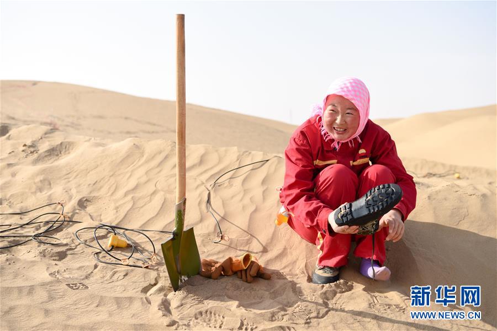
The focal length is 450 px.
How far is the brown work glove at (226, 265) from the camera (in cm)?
302.9
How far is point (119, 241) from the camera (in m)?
3.490
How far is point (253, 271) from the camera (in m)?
2.998
